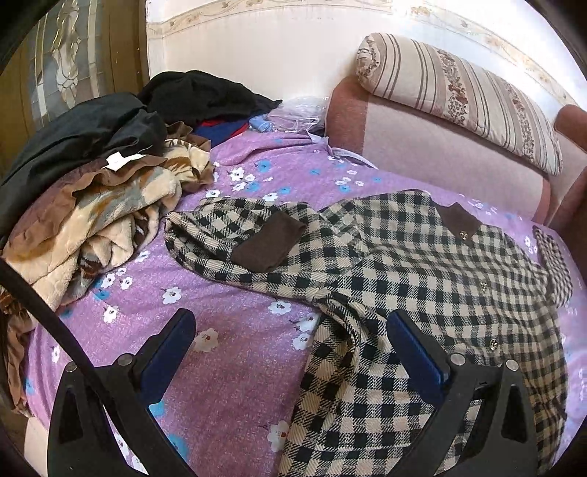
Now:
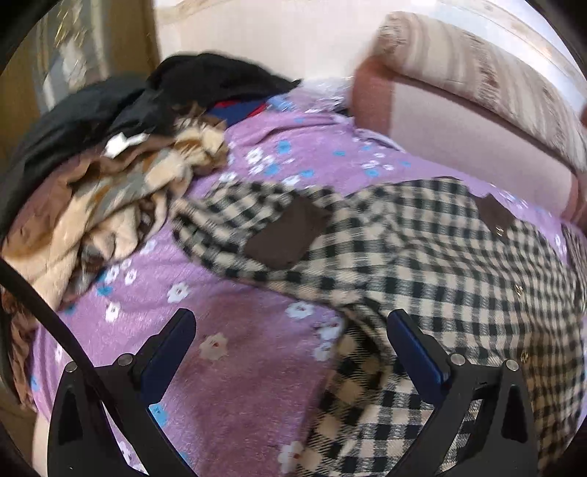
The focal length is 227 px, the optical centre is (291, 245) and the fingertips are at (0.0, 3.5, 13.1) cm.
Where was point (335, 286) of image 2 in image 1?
[309, 285]
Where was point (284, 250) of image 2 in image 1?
[266, 257]
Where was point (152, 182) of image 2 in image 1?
[148, 196]
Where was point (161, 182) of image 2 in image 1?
[156, 197]
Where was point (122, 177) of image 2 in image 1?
[121, 191]
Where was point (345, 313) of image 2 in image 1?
[319, 308]
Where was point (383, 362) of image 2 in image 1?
[352, 344]
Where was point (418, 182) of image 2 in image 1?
[385, 196]
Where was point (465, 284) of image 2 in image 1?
[427, 282]
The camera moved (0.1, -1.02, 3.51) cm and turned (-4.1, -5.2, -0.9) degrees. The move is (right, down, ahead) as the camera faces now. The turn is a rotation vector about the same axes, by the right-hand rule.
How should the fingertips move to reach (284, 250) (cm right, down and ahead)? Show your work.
Same point in image 1: (266, 257)
Lens distortion: too large to triangulate
Depth ~ 21.4 cm
Right of the camera = (x - centre x) * depth / focal length = (284 - 291) * 21.4 / 227 = -0.7 cm
Down from the camera = (y - centre y) * depth / focal length = (250 - 245) * 21.4 / 227 = 0.5 cm
Offset = (right, down, depth) - fingertips = (-0.7, 0.5, 21.4) - (0.0, 3.5, 13.1) = (-0.7, -3.0, 8.3) cm
Between the fingers? no
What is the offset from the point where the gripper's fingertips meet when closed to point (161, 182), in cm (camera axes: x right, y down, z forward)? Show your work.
Same point in image 1: (156, 197)
Lens distortion: too large to triangulate
Depth ~ 22.5 cm
Right of the camera ~ -15.1 cm
Down from the camera ~ -7.3 cm
Offset = (right, down, depth) - fingertips = (-15.1, -7.3, 22.5) - (0.0, 3.5, 13.1) = (-15.1, -10.8, 9.4) cm
Between the fingers? no
